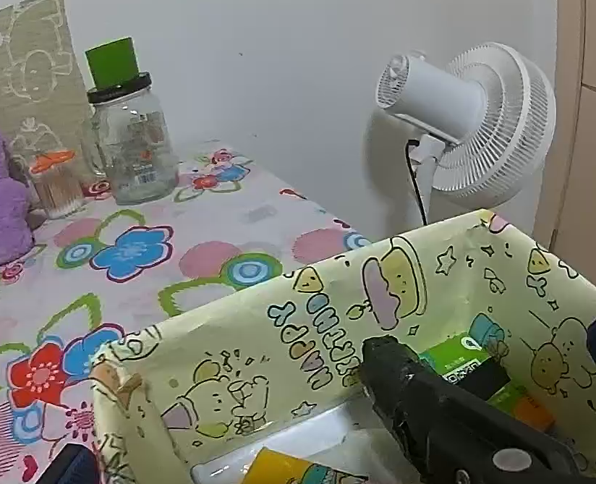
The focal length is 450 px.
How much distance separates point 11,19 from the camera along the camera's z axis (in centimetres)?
43.1

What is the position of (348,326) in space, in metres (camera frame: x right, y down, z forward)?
(0.023, 0.037, 0.195)

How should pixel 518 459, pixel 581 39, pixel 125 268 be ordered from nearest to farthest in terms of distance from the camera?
pixel 518 459
pixel 125 268
pixel 581 39

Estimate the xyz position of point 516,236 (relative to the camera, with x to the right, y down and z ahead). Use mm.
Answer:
(103, -6, 194)

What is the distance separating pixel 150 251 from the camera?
397 mm

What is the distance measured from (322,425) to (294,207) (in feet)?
0.850

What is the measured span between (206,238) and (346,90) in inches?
18.02

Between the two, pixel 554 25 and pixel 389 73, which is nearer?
pixel 389 73

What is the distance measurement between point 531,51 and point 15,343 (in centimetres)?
116.4

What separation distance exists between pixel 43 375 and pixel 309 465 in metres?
0.230

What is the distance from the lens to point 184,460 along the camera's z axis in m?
0.185

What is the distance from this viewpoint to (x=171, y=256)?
1.264ft

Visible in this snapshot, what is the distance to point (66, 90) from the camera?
20.20 inches

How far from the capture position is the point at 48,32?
1.534 feet

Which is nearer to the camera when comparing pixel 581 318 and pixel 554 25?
pixel 581 318

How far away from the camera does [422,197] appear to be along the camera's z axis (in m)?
0.717

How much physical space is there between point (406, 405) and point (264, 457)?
0.069 metres

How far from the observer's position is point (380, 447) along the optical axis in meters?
0.198

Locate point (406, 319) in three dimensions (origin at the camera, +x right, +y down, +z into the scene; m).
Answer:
(0.053, 0.036, 0.208)

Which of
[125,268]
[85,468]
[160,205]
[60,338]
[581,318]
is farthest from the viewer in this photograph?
[160,205]

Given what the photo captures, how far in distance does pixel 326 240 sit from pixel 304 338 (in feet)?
0.663

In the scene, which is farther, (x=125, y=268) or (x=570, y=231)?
(x=570, y=231)

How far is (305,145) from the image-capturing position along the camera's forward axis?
75.1 cm
